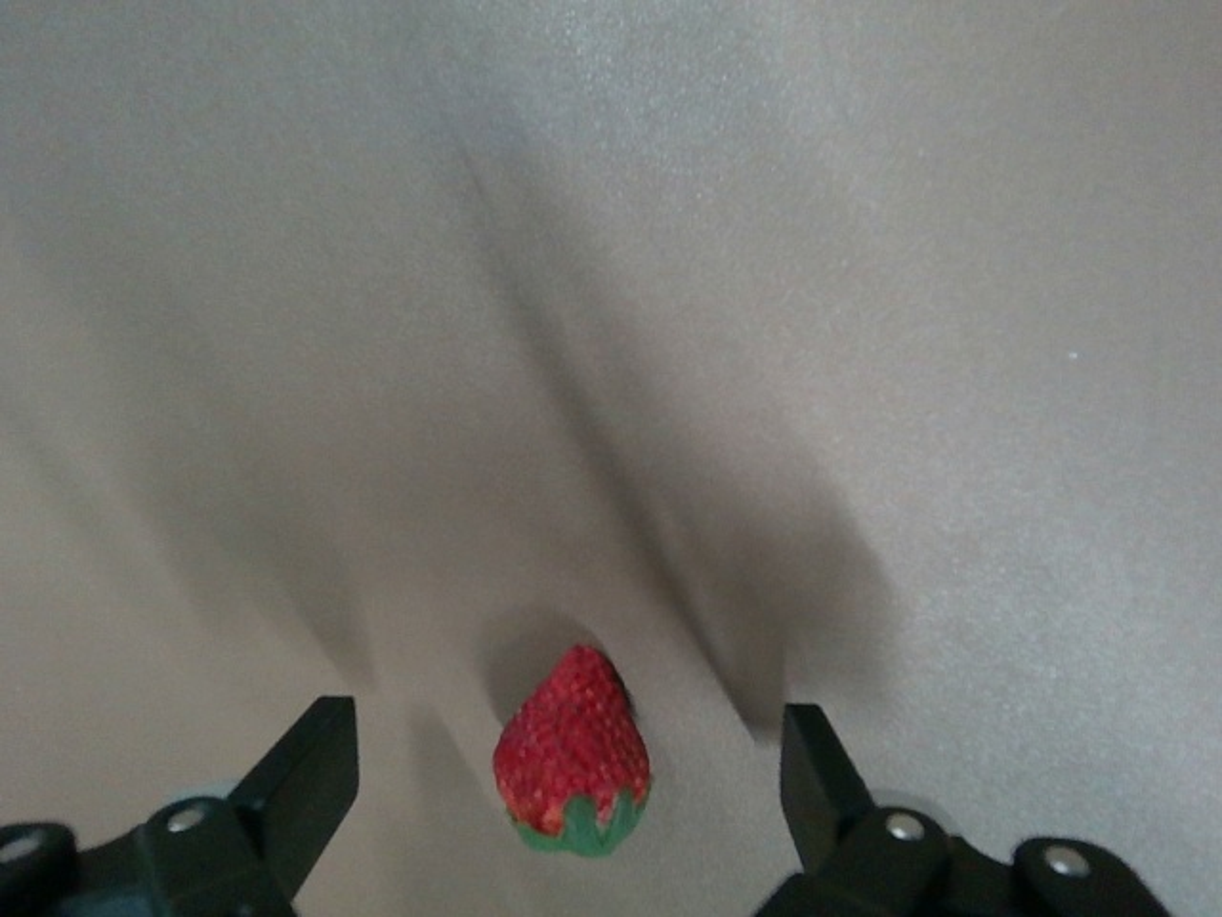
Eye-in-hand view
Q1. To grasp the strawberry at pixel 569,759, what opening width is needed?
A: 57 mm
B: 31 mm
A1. B

